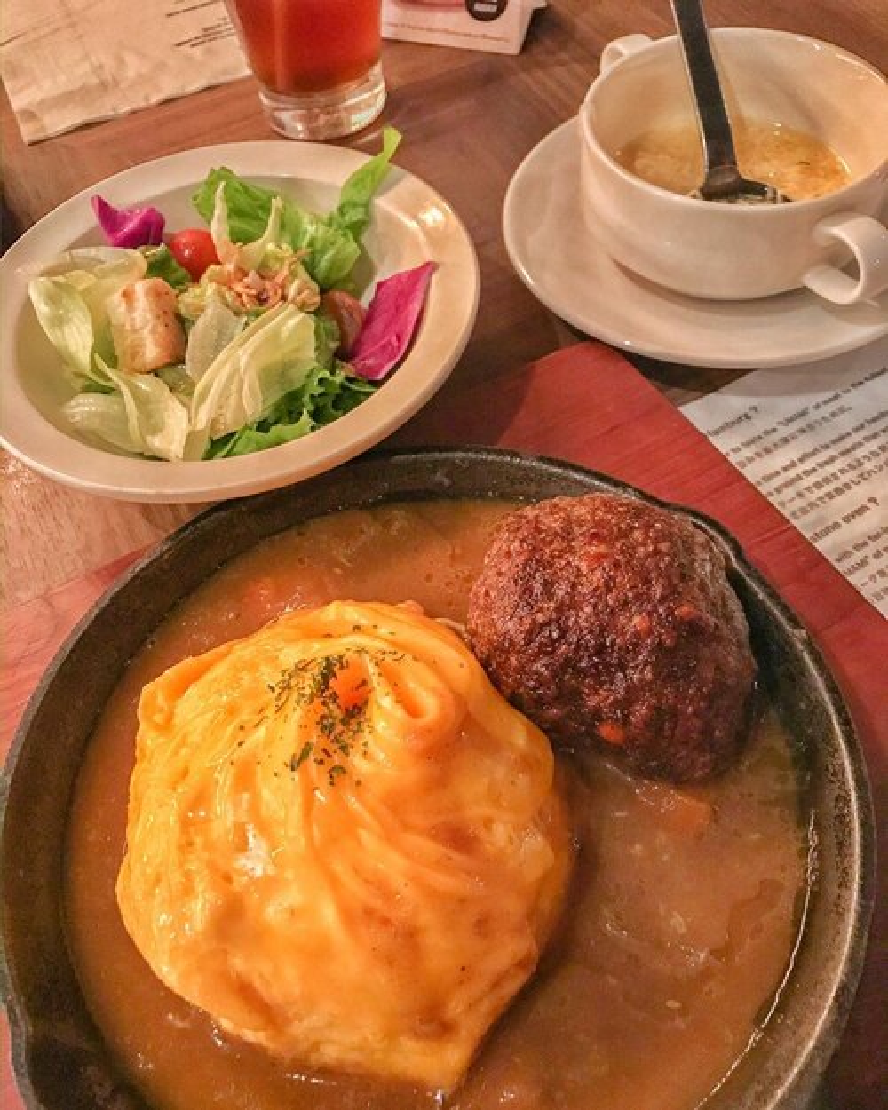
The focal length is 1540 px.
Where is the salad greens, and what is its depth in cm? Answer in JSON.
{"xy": [221, 320], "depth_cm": 53.9}
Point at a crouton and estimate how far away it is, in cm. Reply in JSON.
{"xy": [146, 325], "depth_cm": 53.9}
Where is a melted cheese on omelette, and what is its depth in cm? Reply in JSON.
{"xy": [341, 840], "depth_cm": 39.2}
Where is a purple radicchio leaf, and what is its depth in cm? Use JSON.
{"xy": [391, 322], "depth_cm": 53.5}
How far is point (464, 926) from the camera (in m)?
0.391
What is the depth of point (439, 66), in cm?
65.5
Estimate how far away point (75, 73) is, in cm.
68.0
